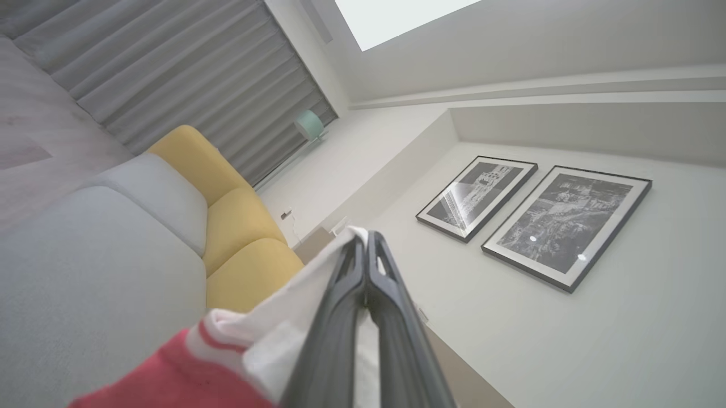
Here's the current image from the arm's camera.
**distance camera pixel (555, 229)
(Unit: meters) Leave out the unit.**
1.18

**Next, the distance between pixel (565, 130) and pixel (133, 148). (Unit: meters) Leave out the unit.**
3.66

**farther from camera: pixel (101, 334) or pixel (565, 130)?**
pixel (565, 130)

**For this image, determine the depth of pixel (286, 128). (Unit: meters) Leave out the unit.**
3.44

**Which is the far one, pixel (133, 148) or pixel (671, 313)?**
pixel (133, 148)

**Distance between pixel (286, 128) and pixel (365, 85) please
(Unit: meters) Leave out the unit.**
1.10

